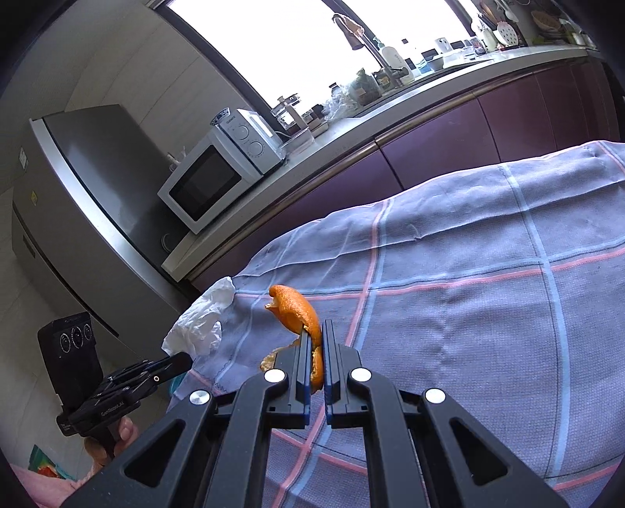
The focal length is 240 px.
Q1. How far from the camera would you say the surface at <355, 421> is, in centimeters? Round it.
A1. 6 cm

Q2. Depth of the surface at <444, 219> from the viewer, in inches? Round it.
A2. 8 in

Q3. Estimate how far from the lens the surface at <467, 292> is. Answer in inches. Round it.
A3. 6 in

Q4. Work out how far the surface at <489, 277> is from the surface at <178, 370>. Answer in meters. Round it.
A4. 0.28 m

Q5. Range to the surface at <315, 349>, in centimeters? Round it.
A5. 11 cm

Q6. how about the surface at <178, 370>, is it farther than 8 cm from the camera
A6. yes

